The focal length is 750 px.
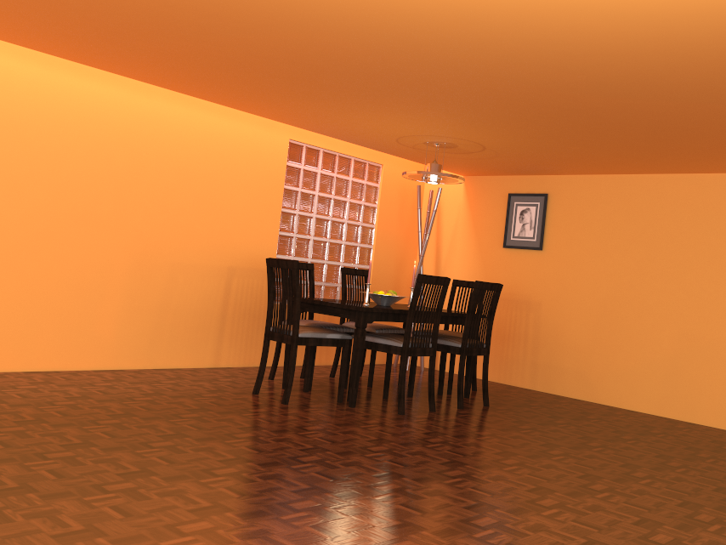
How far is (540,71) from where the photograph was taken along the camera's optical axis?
323 cm

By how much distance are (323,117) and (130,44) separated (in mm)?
1476

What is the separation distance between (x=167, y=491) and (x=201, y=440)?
723mm

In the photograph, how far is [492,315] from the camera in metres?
4.89

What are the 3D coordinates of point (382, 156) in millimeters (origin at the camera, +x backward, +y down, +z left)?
(-6421, -996, -164)

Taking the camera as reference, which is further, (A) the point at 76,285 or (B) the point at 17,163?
(A) the point at 76,285

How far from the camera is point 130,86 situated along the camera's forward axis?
4661 millimetres

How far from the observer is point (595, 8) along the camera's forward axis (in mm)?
2454

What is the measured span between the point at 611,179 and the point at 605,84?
2483mm

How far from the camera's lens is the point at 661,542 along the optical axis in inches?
97.3

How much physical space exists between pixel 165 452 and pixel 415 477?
38.1 inches

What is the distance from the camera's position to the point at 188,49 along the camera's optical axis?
3.49 metres

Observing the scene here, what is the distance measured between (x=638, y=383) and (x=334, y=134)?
2.80 metres

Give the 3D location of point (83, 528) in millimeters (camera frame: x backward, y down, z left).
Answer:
(-2053, 690, 753)

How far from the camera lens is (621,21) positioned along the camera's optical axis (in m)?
2.55

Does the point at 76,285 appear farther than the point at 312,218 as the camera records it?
No

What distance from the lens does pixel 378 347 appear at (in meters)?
4.41

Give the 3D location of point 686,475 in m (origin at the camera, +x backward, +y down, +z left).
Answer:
(-3.51, 0.94, -1.49)

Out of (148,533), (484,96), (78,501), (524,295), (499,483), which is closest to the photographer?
(148,533)

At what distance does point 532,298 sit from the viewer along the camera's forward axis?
19.8 ft

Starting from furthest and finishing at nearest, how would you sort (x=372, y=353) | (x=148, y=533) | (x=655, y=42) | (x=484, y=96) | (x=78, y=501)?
(x=372, y=353) → (x=484, y=96) → (x=655, y=42) → (x=78, y=501) → (x=148, y=533)

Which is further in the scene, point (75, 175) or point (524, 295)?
point (524, 295)

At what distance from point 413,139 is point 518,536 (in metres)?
3.22
